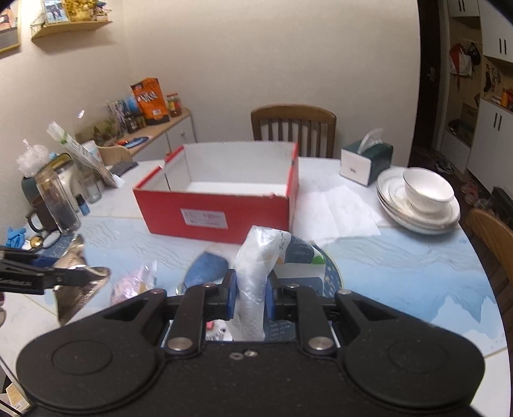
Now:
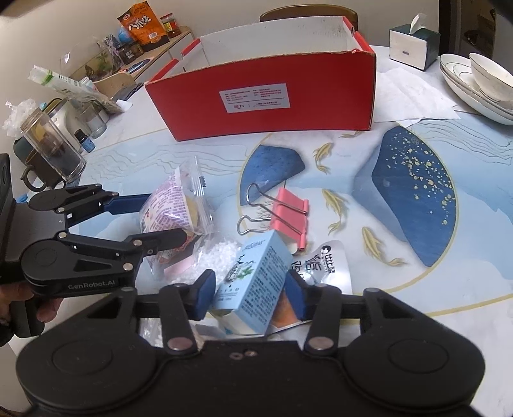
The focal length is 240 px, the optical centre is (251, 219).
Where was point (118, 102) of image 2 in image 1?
[114, 176]
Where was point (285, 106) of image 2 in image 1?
[224, 227]
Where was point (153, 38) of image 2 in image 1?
[156, 114]
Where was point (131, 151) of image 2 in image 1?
[116, 229]
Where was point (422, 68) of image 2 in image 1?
[365, 184]
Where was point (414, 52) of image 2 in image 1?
[360, 170]
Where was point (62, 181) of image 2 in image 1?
[58, 231]
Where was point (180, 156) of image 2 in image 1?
[150, 246]
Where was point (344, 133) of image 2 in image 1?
hidden
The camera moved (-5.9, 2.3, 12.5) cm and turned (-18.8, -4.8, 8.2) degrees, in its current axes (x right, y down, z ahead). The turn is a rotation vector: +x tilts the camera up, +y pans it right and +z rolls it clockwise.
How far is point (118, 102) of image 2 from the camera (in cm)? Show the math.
Same point in image 1: (114, 176)
Lens distortion: too large to triangulate
Depth ~ 51.2 cm
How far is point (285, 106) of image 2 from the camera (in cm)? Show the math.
Same point in image 1: (224, 227)
Lens distortion: too large to triangulate
Depth ~ 25.9 cm
